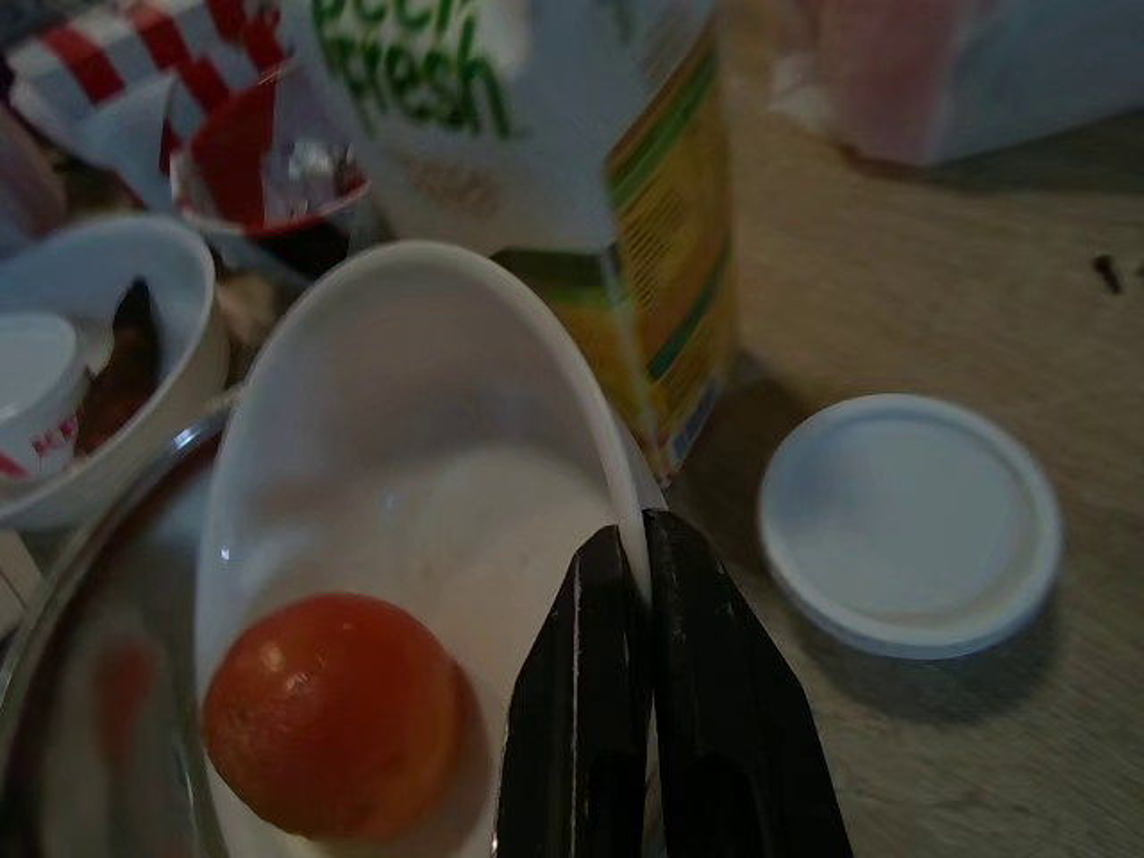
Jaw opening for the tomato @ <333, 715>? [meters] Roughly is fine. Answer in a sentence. Edge to edge, the tomato @ <333, 715> spans 0.05 m.
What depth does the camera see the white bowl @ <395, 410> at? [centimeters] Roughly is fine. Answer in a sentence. The white bowl @ <395, 410> is at a depth of 17 cm.
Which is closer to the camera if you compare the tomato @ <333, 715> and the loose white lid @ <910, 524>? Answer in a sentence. Of the tomato @ <333, 715> and the loose white lid @ <910, 524>, the lower depth value goes to the tomato.
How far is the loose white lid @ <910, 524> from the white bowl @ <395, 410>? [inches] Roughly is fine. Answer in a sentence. The distance separating the loose white lid @ <910, 524> and the white bowl @ <395, 410> is roughly 5 in.
